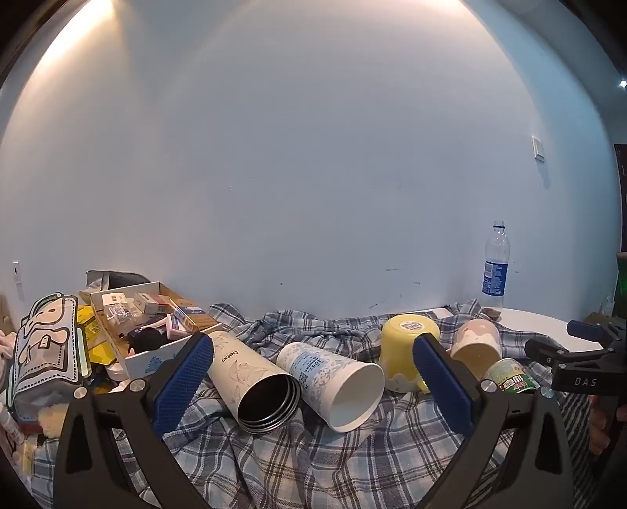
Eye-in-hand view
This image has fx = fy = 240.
Check whether the distance from the camera to the spot at (391, 362) exceeds 600 mm.

No

From where the camera stands, is the spot at (234, 300) or the spot at (394, 369) closer?

Comparing the spot at (234, 300) with the spot at (394, 369), the nearer to the camera is the spot at (394, 369).

What is the distance between the spot at (325, 152) and the spot at (391, 362), measured point to point?

The straight-line distance between the spot at (325, 152) and the spot at (391, 362) is 421 mm.

Measure the straight-line distance from the spot at (133, 231) to the spot at (246, 150).

The Euclidean distance from the spot at (133, 231) to the spot at (246, 150) measures 328 mm.

Quick one: depth of the spot at (246, 150)?

Looking through the camera, the spot at (246, 150) is about 456 mm away.

please estimate depth for the spot at (321, 435)

The spot at (321, 435) appears at a camera distance of 222 mm.

At what distance from the camera does the spot at (325, 152) appear?

In this image, the depth of the spot at (325, 152) is roughly 477 mm.

